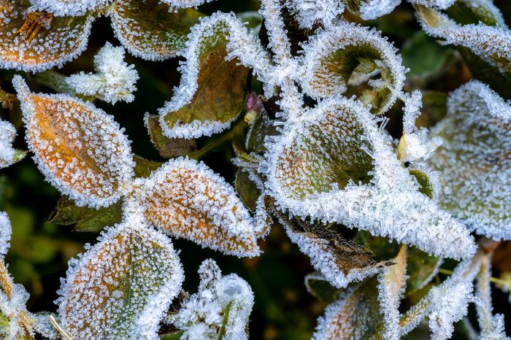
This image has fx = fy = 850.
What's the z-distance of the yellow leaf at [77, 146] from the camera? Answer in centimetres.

The yellow leaf at [77, 146] sits about 17 cm away.

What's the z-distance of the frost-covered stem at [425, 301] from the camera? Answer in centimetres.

The frost-covered stem at [425, 301] sits about 18 cm away.

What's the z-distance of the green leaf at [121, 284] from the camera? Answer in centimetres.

The green leaf at [121, 284] sits about 17 cm away.

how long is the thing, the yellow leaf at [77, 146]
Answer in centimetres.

It measures roughly 3 cm.

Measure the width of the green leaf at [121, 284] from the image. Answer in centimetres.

My estimate is 2 cm.

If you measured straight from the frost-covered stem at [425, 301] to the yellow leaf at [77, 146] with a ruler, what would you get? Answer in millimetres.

Roughly 78 mm in a straight line.

